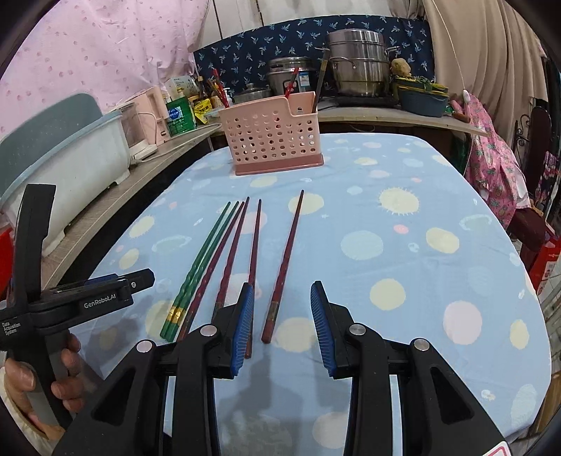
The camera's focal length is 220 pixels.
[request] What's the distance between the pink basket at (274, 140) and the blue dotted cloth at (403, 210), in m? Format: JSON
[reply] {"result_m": 0.263}
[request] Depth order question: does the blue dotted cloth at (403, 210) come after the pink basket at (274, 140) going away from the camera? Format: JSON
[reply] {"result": false}
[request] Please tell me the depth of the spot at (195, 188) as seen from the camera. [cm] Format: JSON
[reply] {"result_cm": 43.8}
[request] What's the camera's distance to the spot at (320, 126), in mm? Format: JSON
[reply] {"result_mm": 687}
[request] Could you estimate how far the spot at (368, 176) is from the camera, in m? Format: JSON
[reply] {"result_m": 0.344}
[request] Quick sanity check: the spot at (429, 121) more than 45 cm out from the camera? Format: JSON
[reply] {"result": true}
